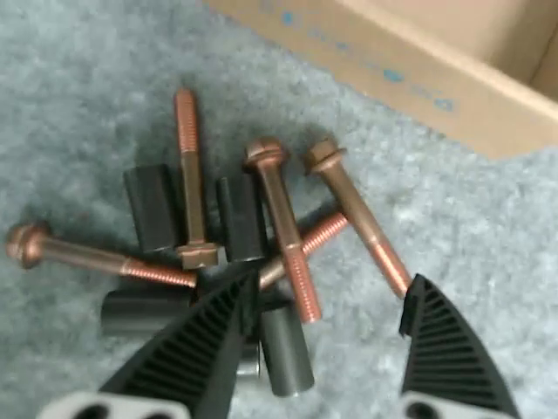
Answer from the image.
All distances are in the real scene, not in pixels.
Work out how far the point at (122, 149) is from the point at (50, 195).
3.5 centimeters
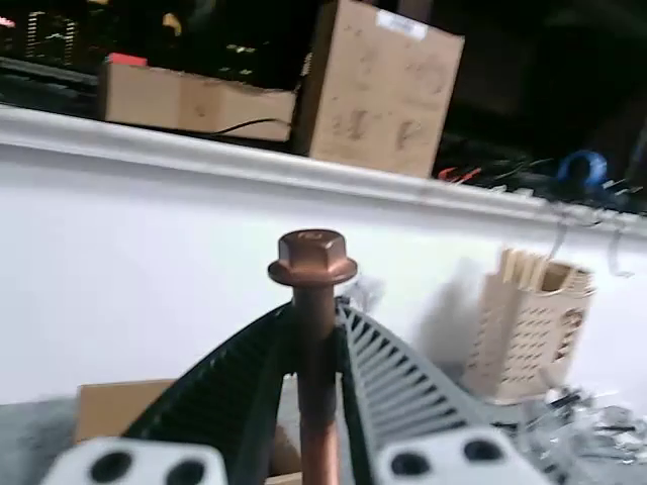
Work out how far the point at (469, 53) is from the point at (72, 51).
76.4 centimeters
